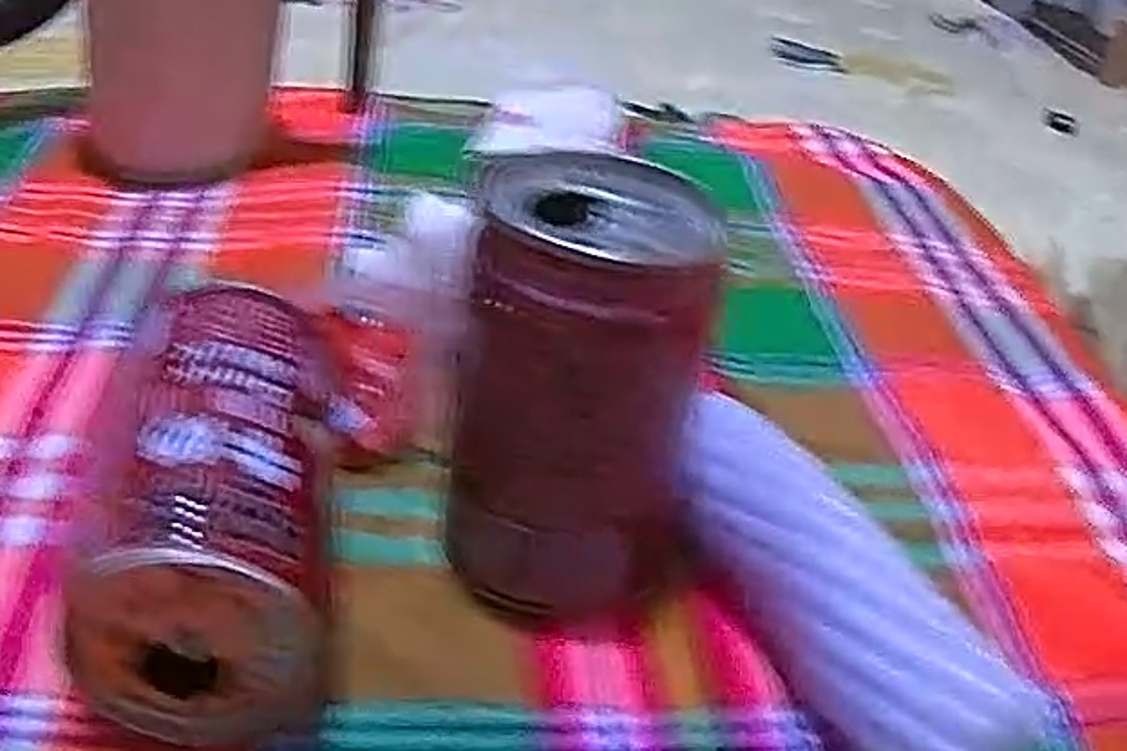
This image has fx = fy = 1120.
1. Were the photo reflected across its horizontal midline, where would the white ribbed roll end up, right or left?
Right.
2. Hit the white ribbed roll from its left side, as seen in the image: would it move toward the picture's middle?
No.
